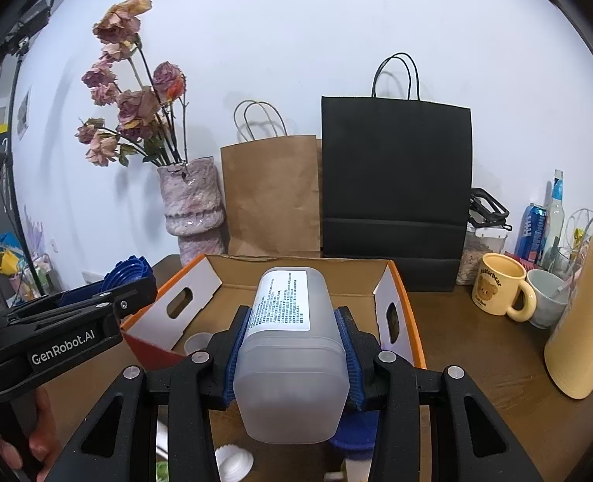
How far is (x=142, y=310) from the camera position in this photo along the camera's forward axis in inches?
9.89

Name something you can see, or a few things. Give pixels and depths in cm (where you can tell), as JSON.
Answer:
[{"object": "cream thermos", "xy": [580, 326]}, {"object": "yellow bear mug", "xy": [499, 284]}, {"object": "frosted white plastic bottle", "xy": [291, 350], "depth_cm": 7.5}]

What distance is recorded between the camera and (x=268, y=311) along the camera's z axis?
0.315 ft

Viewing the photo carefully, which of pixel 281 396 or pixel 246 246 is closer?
pixel 281 396

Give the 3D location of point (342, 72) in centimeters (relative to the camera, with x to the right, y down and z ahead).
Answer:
(8.9, -32.7, 37.3)

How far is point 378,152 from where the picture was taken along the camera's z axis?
0.331 metres

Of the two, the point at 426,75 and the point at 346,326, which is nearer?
the point at 346,326

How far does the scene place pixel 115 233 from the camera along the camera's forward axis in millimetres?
665

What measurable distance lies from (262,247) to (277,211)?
0.264ft

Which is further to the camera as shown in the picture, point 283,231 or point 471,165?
point 283,231

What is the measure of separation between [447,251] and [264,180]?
13.93 inches

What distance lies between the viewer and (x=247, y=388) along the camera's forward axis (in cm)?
6.6

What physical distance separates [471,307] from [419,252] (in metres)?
0.140

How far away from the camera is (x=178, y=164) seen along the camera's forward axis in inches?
15.26

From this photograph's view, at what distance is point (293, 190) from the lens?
0.423 m

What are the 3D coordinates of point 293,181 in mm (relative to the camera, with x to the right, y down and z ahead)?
(-6, -107, 419)

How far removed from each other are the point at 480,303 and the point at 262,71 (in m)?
0.602

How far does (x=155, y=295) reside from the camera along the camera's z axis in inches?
5.73
